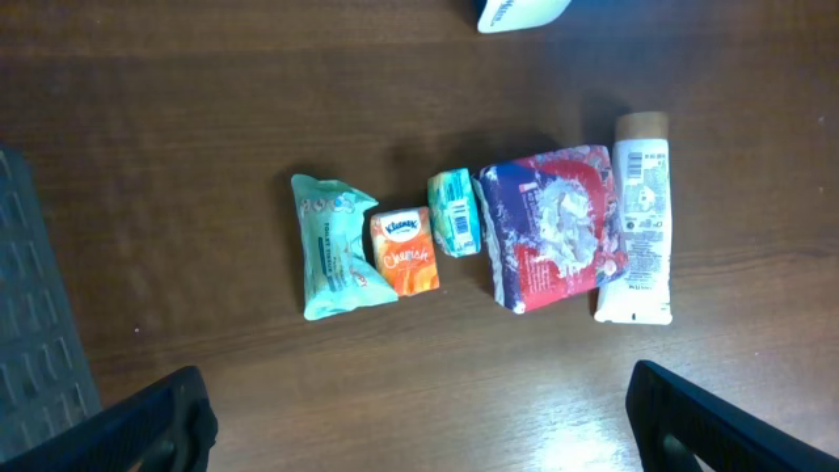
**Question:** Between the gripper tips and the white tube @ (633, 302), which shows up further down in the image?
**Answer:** the gripper tips

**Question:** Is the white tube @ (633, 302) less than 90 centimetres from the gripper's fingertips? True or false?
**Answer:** true

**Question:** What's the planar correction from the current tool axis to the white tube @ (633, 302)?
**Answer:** right by 21.8 centimetres, down by 17.9 centimetres

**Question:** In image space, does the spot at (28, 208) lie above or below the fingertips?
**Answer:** above

